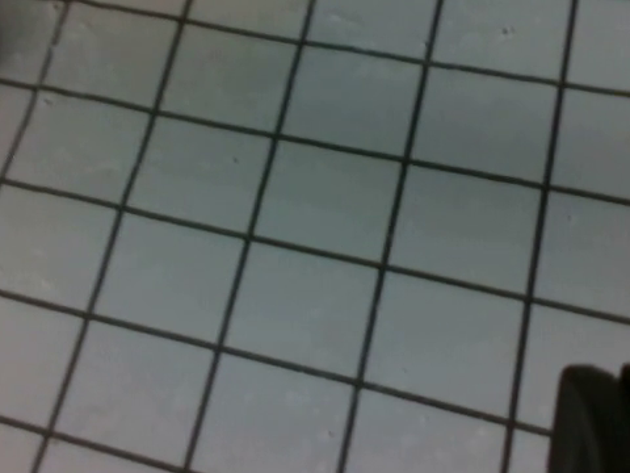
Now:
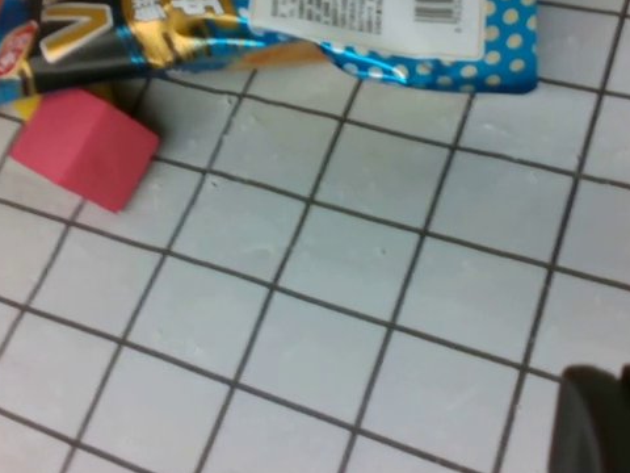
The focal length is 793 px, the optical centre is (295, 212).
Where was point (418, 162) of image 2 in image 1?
[265, 61]
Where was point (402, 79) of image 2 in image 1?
out of view
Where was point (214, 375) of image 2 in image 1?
[65, 308]
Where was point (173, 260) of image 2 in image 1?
[9, 189]
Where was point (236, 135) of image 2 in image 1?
[67, 46]
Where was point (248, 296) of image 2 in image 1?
[95, 220]
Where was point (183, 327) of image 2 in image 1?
[26, 261]
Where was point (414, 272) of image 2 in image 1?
[268, 179]
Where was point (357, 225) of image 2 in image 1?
[206, 134]
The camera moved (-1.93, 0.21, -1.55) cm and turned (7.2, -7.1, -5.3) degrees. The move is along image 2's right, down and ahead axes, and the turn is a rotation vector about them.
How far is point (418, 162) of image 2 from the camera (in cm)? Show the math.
Match in image 1: (265, 61)
Lens distortion: small
Without the rotation = (265, 61) rotated by (-7.2, 7.1, 5.3) degrees = (372, 164)
Parallax in x = 372 - 418 = -46 px
Pixels from centre = 372 - 295 = 77 px
Depth = (focal length * move right - pixels from centre * move ahead) / parallax = (793 * (-1.93) - 77 * (-1.55)) / (-46) = (-1530.49 - (-119.35)) / (-46) = -1411.14 / (-46) = 30.7 cm
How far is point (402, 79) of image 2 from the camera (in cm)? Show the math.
Match in image 1: out of view, so can't triangulate
Depth ≈ 29.2 cm
